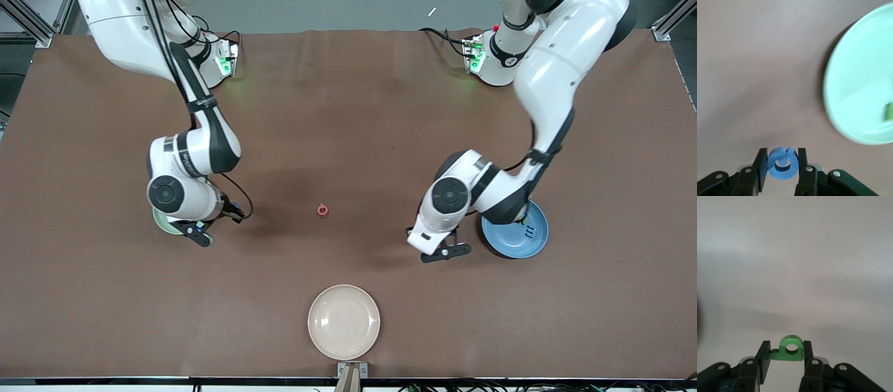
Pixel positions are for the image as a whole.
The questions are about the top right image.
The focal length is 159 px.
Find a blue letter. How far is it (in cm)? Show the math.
Pixel: (782, 164)
Opposite edges: (780, 147), (784, 179)
Apparent span = sqrt((784 - 780)^2 + (179 - 147)^2) = 32 px
Physical span: about 3.2 cm
Distance = focal length * physical span / apparent span = 159 * 3.2 / 32 = 15.9 cm
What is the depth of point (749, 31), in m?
0.20
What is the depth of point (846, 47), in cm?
21.5
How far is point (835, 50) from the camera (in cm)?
19.4
